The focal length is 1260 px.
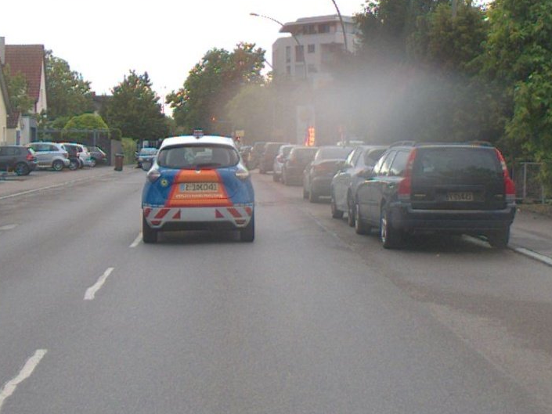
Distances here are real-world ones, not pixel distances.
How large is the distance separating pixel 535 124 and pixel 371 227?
425 centimetres

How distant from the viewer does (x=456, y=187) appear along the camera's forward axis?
17.6m

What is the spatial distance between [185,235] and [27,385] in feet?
34.5

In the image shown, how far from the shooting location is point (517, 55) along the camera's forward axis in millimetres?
23540

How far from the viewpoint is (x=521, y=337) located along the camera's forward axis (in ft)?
31.9

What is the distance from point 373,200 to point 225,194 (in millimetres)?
2716

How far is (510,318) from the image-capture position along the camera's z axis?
427 inches

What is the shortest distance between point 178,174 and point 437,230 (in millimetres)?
3766

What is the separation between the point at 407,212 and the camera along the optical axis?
1745 cm

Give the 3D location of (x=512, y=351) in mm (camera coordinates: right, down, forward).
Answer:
(1674, 976, 9058)

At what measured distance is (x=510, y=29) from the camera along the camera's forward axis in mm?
23890

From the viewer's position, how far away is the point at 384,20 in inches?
1798

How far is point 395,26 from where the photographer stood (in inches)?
1785

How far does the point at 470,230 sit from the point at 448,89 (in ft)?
46.7

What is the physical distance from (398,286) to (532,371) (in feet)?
15.7

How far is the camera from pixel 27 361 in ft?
28.6

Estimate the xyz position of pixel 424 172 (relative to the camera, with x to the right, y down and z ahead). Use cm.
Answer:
(206, -46, 1756)

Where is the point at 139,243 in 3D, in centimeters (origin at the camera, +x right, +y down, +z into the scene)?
(-199, 50, 1849)
